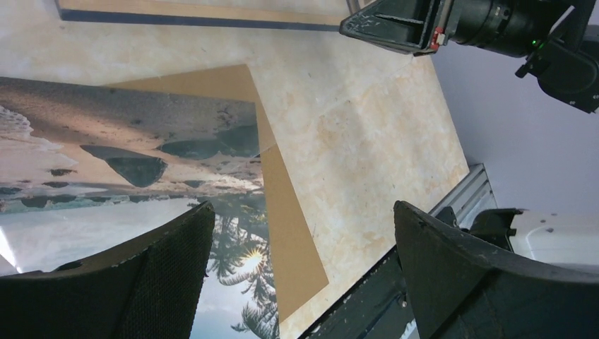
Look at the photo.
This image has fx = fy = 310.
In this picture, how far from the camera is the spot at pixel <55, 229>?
24.6 cm

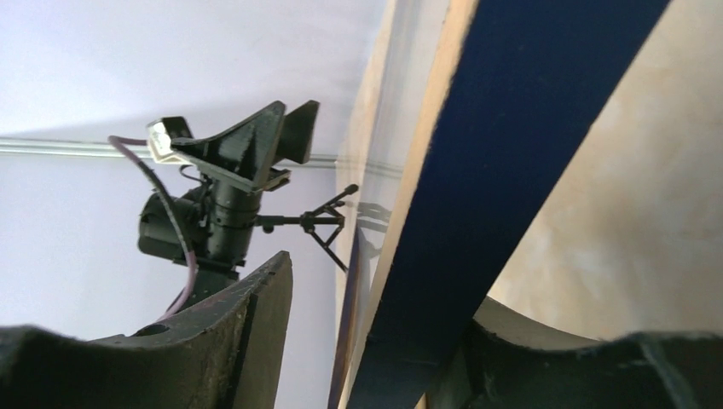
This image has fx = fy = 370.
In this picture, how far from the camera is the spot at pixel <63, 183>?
88.5 cm

